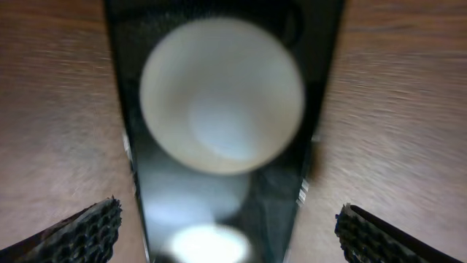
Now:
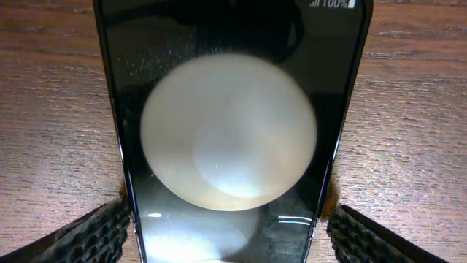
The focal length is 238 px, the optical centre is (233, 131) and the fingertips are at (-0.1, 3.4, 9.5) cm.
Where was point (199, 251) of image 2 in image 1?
[194, 213]
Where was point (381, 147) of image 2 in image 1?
[370, 119]
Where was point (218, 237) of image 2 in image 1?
[212, 199]
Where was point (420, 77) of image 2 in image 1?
[408, 51]
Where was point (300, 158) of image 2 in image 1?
[290, 127]
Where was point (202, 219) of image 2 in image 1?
[197, 182]
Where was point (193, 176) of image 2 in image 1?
[189, 138]
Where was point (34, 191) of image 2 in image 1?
[44, 154]
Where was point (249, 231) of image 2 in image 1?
[242, 193]
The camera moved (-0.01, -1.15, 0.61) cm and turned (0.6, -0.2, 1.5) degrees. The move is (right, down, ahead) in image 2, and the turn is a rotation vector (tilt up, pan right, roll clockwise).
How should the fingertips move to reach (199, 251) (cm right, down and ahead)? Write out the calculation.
In image 1: (194, 213)
Lens distortion: small
Corrected for the turn = (194, 213) rotated by (-0.6, 0.2, -1.5) degrees = (197, 217)
Disparity in y = 217 − 251 = -34 px
Pixels from centre = 217 − 131 = 86 px
Depth = (focal length × move down − pixels from centre × move ahead) ÷ disparity = (238 × (-1.15) − 86 × 0.61) ÷ (-34) = (-273.7 − 52.46) ÷ (-34) = -326.16 ÷ (-34) = 9.6 cm
Right of the camera = (x − centre x) × depth ÷ focal length = (199 − 233) × 9.6 ÷ 238 = -1.4 cm
Down from the camera = (y − centre y) × depth ÷ focal length = (251 − 131) × 9.6 ÷ 238 = 4.8 cm
Offset = (right, down, depth) − fingertips = (-1.4, 4.8, 9.6) − (-0.1, 3.4, 9.5) = (-1.3, 1.4, 0.1) cm
If I closed now, would that point be between the fingertips? maybe
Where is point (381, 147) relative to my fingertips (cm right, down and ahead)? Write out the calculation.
In image 1: (370, 119)
Lens distortion: small
Corrected for the turn = (370, 119) rotated by (-0.6, 0.2, -1.5) degrees = (371, 118)
Disparity in y = 118 − 147 = -29 px
Pixels from centre = 118 − 131 = -13 px
Depth = (focal length × move down − pixels from centre × move ahead) ÷ disparity = (238 × (-1.15) − (-13) × 0.61) ÷ (-29) = (-273.7 − (-7.93)) ÷ (-29) = -265.77 ÷ (-29) = 9.2 cm
Right of the camera = (x − centre x) × depth ÷ focal length = (381 − 233) × 9.2 ÷ 238 = 5.7 cm
Down from the camera = (y − centre y) × depth ÷ focal length = (147 − 131) × 9.2 ÷ 238 = 0.6 cm
Offset = (right, down, depth) − fingertips = (5.7, 0.6, 9.2) − (-0.1, 3.4, 9.5) = (5.8, -2.8, -0.3) cm
If I closed now, would that point be between the fingertips? no
